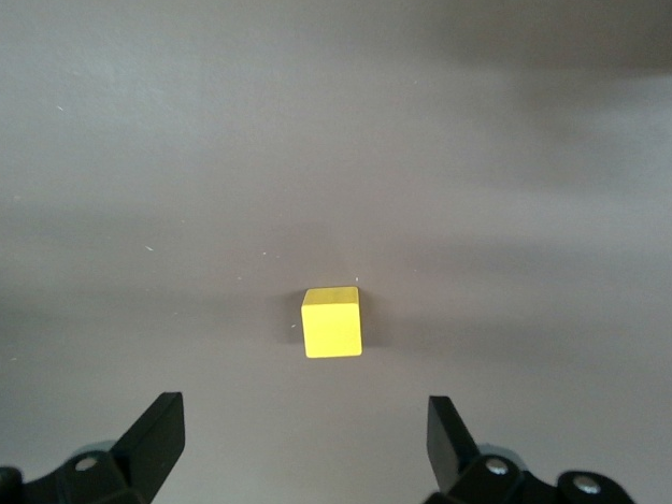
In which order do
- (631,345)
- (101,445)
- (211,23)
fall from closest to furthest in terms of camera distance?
(211,23)
(631,345)
(101,445)

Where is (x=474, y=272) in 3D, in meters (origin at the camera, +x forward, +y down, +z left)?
(0.396, 0.020, -0.132)

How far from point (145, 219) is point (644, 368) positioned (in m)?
0.513

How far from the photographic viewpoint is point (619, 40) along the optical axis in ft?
1.143

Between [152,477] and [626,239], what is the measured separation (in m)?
0.426

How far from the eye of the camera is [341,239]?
39.2cm

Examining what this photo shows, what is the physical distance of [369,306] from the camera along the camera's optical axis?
1.333 feet

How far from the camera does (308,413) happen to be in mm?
435

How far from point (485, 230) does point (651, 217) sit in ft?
0.501

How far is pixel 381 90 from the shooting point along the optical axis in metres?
0.361

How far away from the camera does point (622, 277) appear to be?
0.394 metres

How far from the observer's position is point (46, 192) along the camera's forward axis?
1.275 ft

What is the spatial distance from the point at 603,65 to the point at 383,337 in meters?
0.312

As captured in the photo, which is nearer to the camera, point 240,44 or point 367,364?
point 240,44

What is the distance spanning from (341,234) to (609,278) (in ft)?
0.852

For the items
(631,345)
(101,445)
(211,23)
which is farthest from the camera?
(101,445)

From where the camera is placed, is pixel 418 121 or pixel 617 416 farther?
pixel 617 416

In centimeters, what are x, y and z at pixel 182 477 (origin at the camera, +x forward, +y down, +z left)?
(45.8, 25.1, 17.1)

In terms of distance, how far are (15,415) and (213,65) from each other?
1.389 ft

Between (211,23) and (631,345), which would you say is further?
(631,345)

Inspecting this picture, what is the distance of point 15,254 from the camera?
403 mm

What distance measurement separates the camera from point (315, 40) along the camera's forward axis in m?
0.353

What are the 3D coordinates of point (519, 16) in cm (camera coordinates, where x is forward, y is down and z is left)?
(34.6, -19.7, -15.4)
